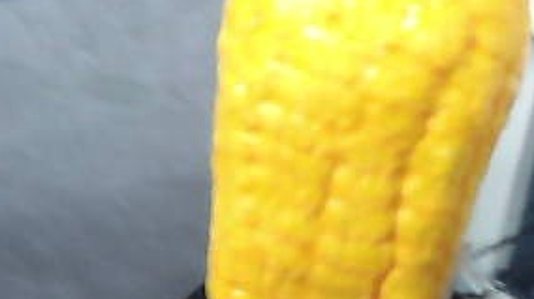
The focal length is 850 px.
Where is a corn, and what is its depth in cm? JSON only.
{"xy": [375, 36], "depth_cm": 9.2}
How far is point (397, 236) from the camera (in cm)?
10.0
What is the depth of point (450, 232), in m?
0.10
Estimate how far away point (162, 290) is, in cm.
47.2
